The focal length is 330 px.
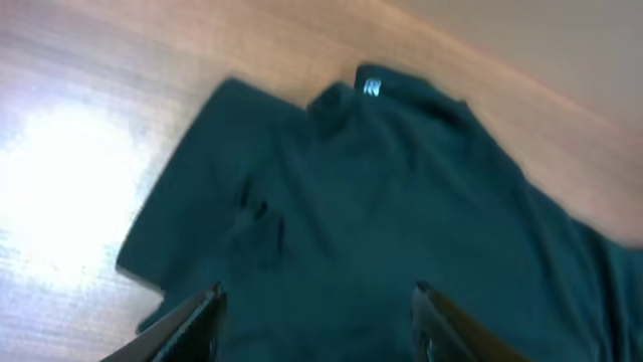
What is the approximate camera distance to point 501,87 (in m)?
0.440

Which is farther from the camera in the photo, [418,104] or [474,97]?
[474,97]

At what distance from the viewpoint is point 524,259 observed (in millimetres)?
353

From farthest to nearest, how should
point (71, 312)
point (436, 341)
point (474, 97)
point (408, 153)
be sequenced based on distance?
1. point (474, 97)
2. point (408, 153)
3. point (71, 312)
4. point (436, 341)

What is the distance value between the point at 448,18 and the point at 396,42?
8.5cm

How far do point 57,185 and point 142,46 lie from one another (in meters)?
0.145

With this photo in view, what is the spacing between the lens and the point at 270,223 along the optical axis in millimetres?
277

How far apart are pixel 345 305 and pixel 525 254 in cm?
22.0

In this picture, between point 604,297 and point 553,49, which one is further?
point 553,49

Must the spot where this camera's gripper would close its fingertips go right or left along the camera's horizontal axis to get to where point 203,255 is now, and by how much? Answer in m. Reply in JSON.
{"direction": "left", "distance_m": 0.092}

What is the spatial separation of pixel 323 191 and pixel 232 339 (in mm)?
141

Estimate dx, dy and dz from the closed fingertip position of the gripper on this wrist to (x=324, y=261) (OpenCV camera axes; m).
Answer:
(0.002, 0.036, 0.188)

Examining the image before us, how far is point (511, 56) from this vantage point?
448mm

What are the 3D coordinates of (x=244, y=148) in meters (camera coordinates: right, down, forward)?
(-0.069, -0.029, 0.289)

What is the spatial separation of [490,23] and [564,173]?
21.7cm

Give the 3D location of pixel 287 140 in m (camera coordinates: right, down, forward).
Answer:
(-0.032, -0.038, 0.304)

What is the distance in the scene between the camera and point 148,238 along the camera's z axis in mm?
249

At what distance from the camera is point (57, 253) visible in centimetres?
23.2

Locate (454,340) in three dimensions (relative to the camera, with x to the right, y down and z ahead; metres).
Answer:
(0.026, 0.032, 0.065)

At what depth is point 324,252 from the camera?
0.935ft

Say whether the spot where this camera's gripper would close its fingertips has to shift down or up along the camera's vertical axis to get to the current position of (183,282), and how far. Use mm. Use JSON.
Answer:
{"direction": "down", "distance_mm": 42}

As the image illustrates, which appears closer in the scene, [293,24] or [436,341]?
[436,341]

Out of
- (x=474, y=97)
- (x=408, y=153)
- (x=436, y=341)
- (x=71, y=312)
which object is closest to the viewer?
(x=436, y=341)

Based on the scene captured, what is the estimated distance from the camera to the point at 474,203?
0.354 m

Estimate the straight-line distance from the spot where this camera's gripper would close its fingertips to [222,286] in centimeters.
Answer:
16.7

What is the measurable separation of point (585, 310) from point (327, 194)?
31.6 cm

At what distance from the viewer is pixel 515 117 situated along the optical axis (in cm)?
42.9
